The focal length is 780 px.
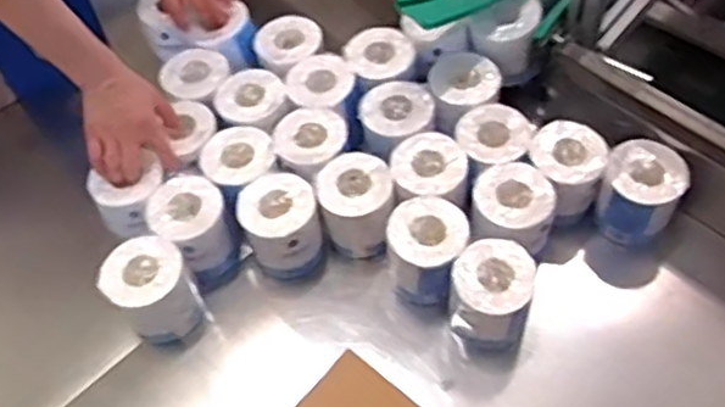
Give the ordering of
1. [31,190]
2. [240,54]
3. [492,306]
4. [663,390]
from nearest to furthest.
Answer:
[492,306], [663,390], [240,54], [31,190]

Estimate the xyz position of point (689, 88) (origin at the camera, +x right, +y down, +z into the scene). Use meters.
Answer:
(1.027, -0.362, 2.435)

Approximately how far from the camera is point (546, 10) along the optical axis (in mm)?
1124

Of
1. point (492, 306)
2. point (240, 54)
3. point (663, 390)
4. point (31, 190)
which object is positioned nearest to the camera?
point (492, 306)

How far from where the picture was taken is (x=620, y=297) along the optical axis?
3.317 ft

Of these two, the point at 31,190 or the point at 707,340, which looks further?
the point at 31,190

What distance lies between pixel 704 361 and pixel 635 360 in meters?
0.091

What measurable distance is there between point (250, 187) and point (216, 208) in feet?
0.170

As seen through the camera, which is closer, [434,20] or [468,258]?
[468,258]

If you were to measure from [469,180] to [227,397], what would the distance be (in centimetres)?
42.2

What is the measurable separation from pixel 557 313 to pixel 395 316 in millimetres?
210

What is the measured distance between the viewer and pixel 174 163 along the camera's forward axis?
3.432 ft

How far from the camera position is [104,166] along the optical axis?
1.020 m

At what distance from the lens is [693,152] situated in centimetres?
99.6

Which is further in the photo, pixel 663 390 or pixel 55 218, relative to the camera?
pixel 55 218

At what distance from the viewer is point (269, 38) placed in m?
1.168

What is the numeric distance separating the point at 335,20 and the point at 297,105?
0.420 meters

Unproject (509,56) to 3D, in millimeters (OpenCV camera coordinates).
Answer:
(213, -212, 1121)

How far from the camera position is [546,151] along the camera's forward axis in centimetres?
102.3

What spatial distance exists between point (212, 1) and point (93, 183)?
334 millimetres

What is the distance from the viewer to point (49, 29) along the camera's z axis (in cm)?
95.5

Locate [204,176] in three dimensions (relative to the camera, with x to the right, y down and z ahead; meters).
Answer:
(-0.209, -0.036, 1.035)

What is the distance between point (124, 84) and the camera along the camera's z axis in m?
1.020
